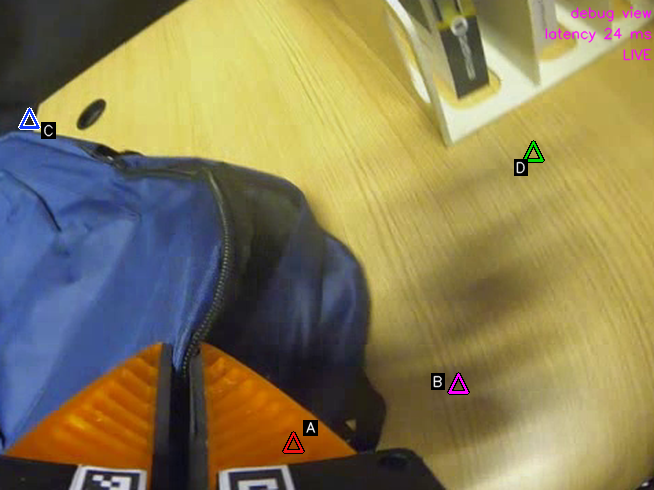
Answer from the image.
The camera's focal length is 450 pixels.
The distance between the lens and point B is 25 cm.
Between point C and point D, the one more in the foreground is point D.
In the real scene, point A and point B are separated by 18 cm, point to point.
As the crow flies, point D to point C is 69 cm.
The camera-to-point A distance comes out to 10 cm.
